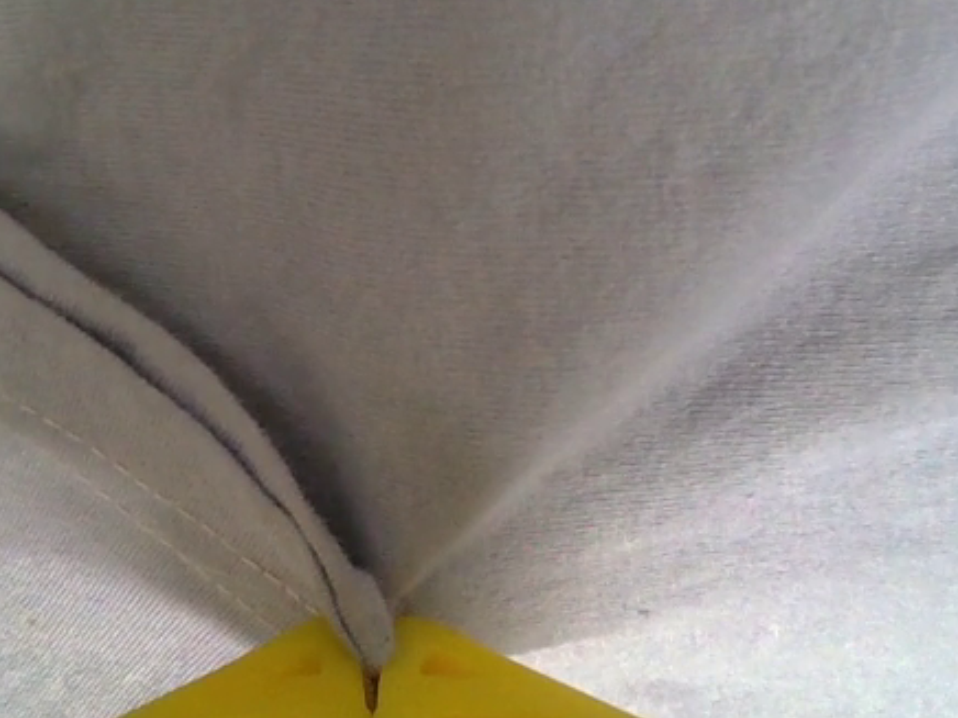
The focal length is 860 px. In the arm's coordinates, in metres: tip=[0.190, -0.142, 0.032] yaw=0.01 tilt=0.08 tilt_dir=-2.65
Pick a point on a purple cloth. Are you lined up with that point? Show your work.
Purple cloth: pixel (370, 591)
Going straight down, the gripper lands at: (377, 579)
Error right in the picture ≈ 0.000 m
Error up in the picture ≈ 0.006 m
Picture right, in the arm's axes = (cos(yaw), sin(yaw)) = (cos(0.01), sin(0.01)) = (1.000, 0.010)
Picture up, in the arm's axes = (-sin(yaw), cos(yaw)) = (-0.010, 1.000)
Move = error right * picture right + error up * picture up = 0.000 * (1.000, 0.010) + 0.006 * (-0.010, 1.000) = (0.000, 0.006) m
Target = tip + move = (0.190, -0.142) + (0.000, 0.006) = (0.190, -0.136) m
Distance to move = sqrt(0.000^2 + 0.006^2) = 0.006 m
Lined up (within 0.02 m)? 0.006 < 0.02, so yes
